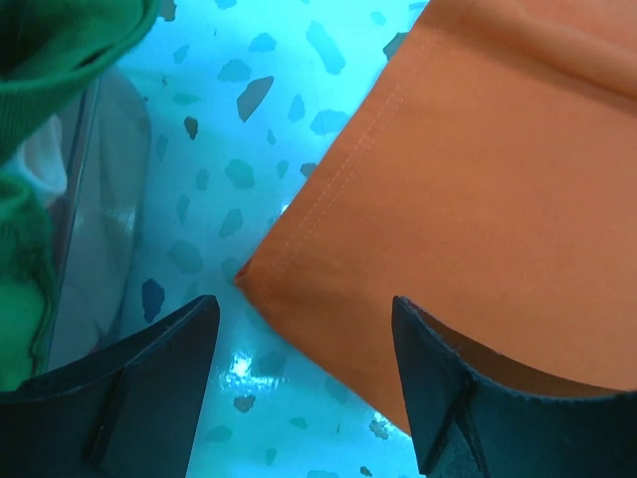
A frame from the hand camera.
How much does the wrist need to advance for the fingertips to be even with the green cloth at pixel (58, 44) (centimetres)? Number only.
2.1
how far left-right is the green cloth at pixel (58, 44) relative to the hand
[centimetres] Number only. Positive means right.
-5.9
